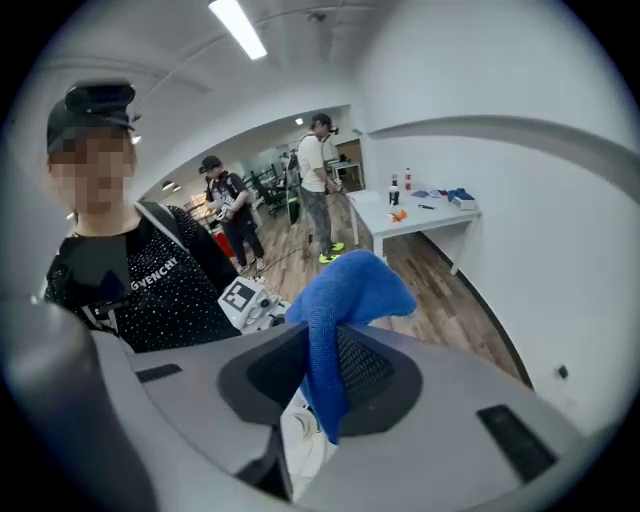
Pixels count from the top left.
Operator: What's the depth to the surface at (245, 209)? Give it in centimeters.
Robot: 176.9 cm.
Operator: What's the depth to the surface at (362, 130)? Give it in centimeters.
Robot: 272.4 cm.
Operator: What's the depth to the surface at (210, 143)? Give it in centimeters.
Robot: 244.5 cm.
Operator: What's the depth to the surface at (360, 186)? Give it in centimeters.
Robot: 441.8 cm.
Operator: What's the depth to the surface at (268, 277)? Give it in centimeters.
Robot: 209.5 cm.
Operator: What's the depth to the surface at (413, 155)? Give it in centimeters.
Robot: 166.8 cm.
